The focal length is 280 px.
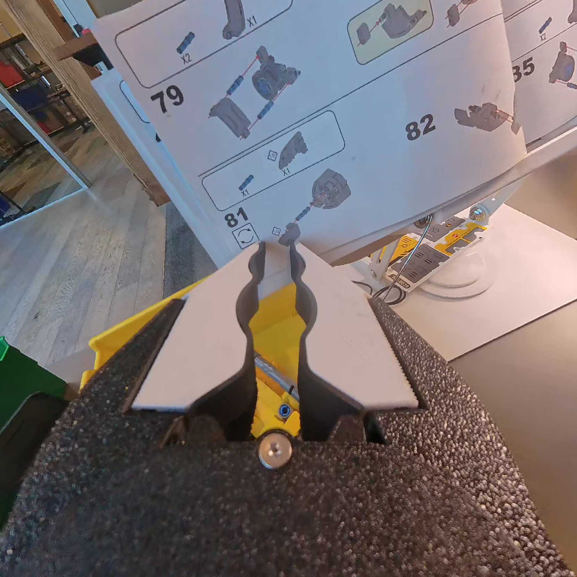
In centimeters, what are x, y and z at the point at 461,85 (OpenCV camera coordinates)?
(7.7, -9.1, 12.1)

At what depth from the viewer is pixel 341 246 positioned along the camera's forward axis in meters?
0.150

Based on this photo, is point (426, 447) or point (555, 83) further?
point (555, 83)

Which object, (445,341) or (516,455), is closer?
(516,455)

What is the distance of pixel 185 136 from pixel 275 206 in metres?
0.051

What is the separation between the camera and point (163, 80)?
10.9 cm

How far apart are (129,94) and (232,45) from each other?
0.048 m

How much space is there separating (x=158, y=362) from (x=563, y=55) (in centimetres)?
23.8

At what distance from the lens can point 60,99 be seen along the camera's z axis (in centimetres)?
443.8

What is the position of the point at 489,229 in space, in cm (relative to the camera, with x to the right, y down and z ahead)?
(23.2, -7.0, 32.4)

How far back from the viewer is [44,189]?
12.153 feet

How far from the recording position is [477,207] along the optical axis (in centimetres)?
31.6

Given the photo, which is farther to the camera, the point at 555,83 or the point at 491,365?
the point at 491,365

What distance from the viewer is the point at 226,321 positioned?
0.087m

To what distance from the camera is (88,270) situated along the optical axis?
6.342 feet

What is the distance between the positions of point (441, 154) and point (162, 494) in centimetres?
15.9

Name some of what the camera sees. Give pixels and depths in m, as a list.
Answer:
- yellow bin (109,344): 0.270 m
- table (526,427): 0.215 m
- white stand (508,283): 0.279 m
- metal rod (274,373): 0.168 m
- blue pin (283,410): 0.155 m
- open instruction booklet (311,85): 0.117 m

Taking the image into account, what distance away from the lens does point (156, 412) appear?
2.50 inches
